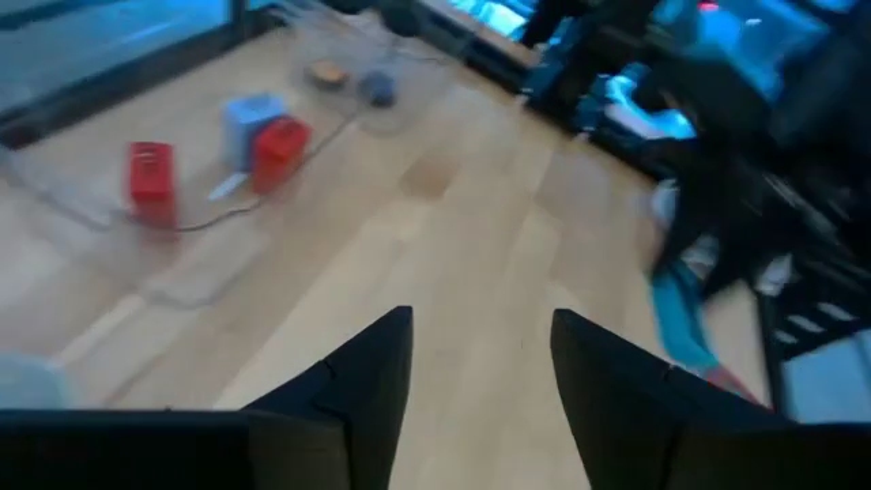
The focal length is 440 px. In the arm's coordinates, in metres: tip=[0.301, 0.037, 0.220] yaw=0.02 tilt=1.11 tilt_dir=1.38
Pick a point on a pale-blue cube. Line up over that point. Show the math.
Pale-blue cube: at (251, 116)
Going straight down, the gripper lands: below the picture
Error right in the picture ≈ -0.113 m
Error up in the picture ≈ 0.262 m
Picture right, in the arm's axes = (cos(yaw), sin(yaw)) = (cos(0.02), sin(0.02)) = (1.000, 0.020)
Picture up, in the arm's axes = (-sin(yaw), cos(yaw)) = (-0.020, 1.000)
Move = error right · picture right + error up · picture up = -0.113 · (1.000, 0.020) + 0.262 · (-0.020, 1.000) = (-0.118, 0.260) m
New position = tip + move = (0.301, 0.037) + (-0.118, 0.260) = (0.183, 0.297) m
Length of the move = √((-0.118)² + 0.260²) = 0.286 m
Already lined up (within 0.02 m)? 0.286 ≥ 0.02, so no
